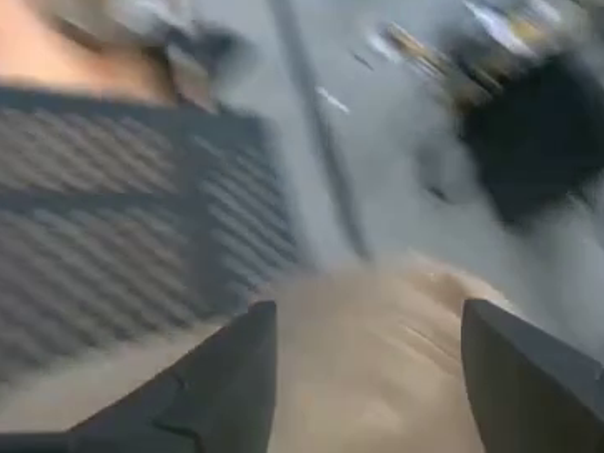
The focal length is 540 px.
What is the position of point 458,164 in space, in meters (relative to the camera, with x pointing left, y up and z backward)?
(-0.659, 0.262, -2.241)

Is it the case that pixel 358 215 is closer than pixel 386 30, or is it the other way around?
pixel 358 215

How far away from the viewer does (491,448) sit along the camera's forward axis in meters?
0.09

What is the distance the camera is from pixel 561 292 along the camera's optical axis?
243.6cm

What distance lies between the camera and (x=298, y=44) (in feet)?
6.77

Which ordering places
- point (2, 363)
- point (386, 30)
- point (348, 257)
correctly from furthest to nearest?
point (386, 30) → point (348, 257) → point (2, 363)

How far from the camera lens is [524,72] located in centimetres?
212.9

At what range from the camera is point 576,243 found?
248.0 cm

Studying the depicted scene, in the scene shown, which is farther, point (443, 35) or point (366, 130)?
point (443, 35)

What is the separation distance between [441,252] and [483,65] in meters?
1.23

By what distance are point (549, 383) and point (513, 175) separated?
2381mm

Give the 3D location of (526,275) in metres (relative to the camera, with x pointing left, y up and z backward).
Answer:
(-0.984, -0.215, -2.314)

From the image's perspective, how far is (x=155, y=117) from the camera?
37.2 cm

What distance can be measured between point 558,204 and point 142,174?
7.100 feet

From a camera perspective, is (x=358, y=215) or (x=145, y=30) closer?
(x=145, y=30)

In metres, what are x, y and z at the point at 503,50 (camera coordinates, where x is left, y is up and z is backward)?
(-1.054, 0.917, -2.771)

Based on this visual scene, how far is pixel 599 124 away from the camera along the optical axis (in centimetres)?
200.6

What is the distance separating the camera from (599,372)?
7.3 cm

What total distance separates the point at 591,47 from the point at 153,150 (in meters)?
2.79

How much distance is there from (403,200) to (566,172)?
0.69 meters

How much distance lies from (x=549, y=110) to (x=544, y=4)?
132.2 cm

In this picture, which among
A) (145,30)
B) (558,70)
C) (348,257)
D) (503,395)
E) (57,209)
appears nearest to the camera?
(503,395)

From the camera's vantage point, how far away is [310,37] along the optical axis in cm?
212.2
